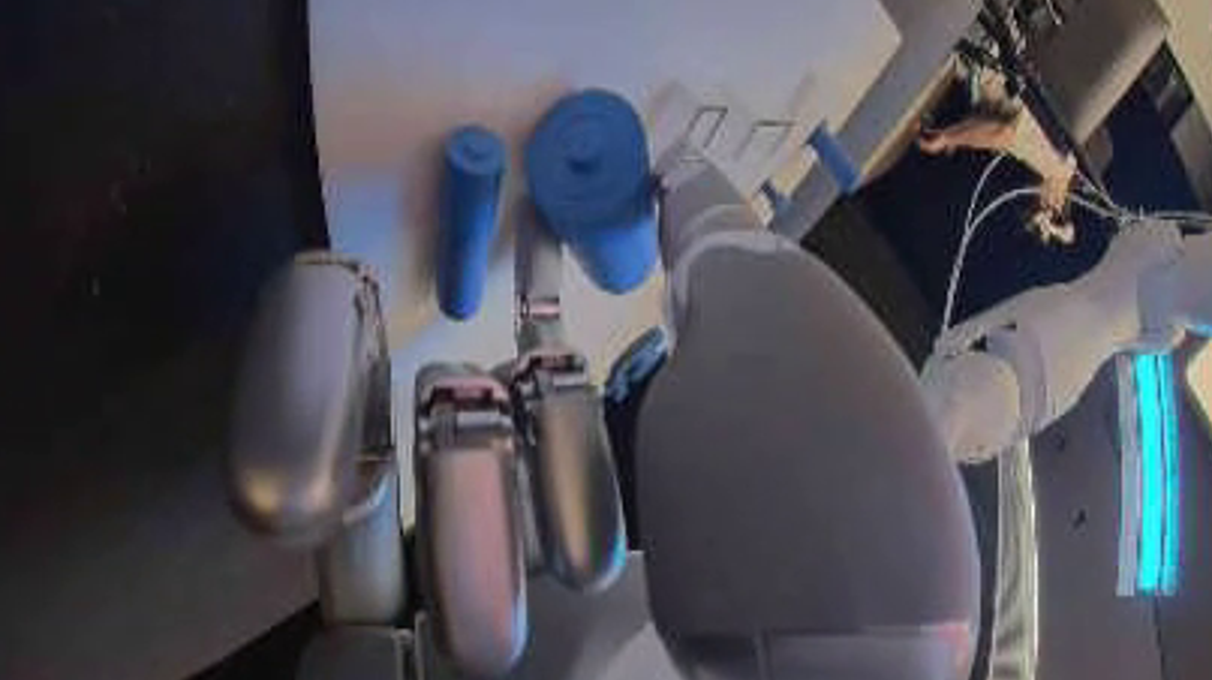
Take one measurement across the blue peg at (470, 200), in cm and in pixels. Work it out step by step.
Real span ≈ 4.7 cm
Edge pixels: (461, 318), (476, 129)
Span in the image = √((476 − 461)² + (318 − 129)²) = 190 px
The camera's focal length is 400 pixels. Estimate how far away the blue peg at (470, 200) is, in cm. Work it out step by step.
Distance from the camera = focal length × real span / span in the image = 400 × 4.7 / 190 = 9.9 cm
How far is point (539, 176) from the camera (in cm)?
10.7
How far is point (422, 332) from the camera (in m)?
0.134
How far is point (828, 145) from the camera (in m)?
0.238
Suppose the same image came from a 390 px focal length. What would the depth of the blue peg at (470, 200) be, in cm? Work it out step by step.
Distance from the camera = focal length × real span / span in the image = 390 × 4.7 / 190 = 9.6 cm
